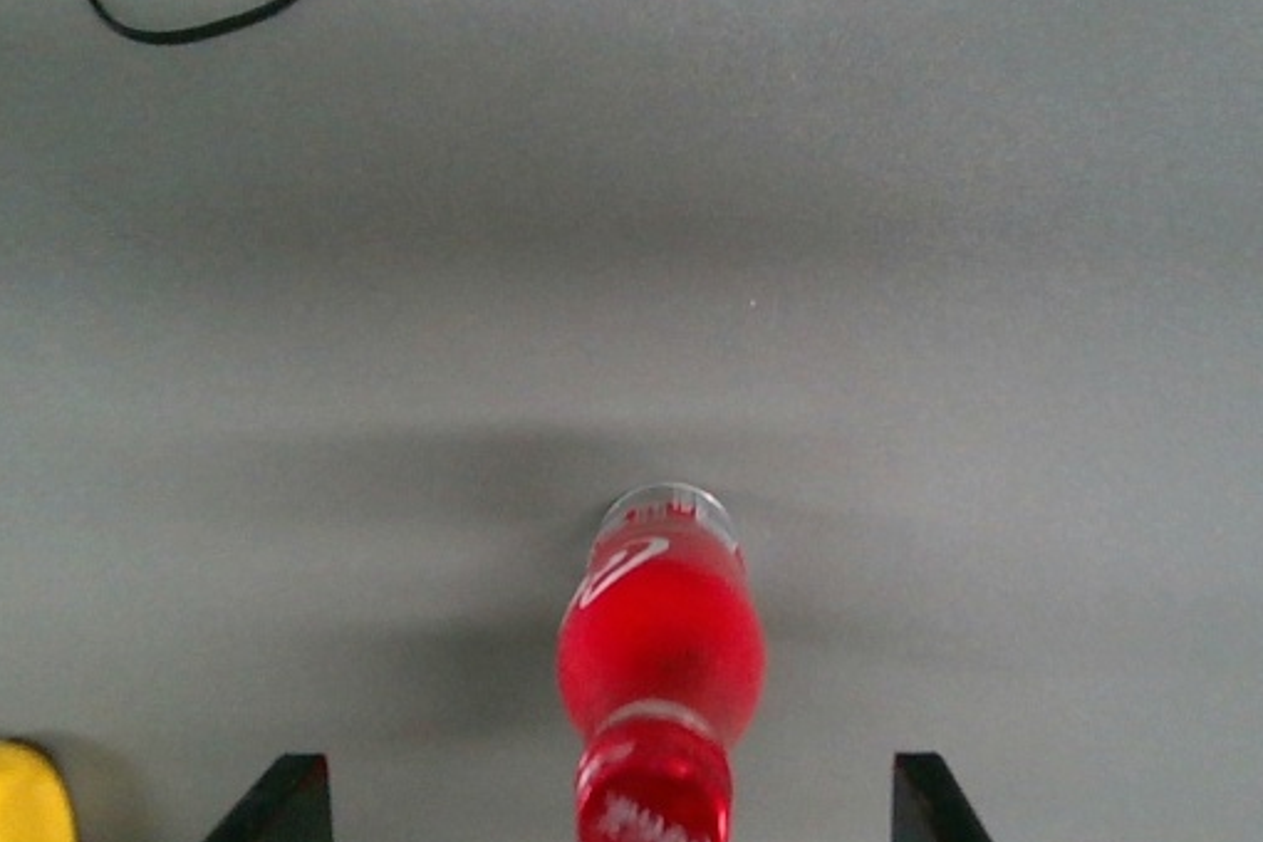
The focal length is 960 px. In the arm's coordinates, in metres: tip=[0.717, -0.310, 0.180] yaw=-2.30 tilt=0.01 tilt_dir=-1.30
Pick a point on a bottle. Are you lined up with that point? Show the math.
Bottle: at (662, 640)
Spot straight below the gripper: (601, 762)
Offset right in the image ~ 0.010 m
Offset up in the image ~ 0.005 m
Image right, in the arm's axes = (cos(yaw), sin(yaw)) = (cos(-2.30), sin(-2.30)) = (-0.666, -0.746)
Image up, in the arm's axes = (-sin(yaw), cos(yaw)) = (0.746, -0.666)
Move = offset right * image right + offset up * image up = 0.010 * (-0.666, -0.746) + 0.005 * (0.746, -0.666) = (-0.003, -0.011) m
New position = tip + move = (0.717, -0.310) + (-0.003, -0.011) = (0.714, -0.321) m
Length of the move = sqrt((-0.003)**2 + (-0.011)**2) = 0.011 m
Lined up (within 0.02 m)? 0.011 < 0.02, so yes
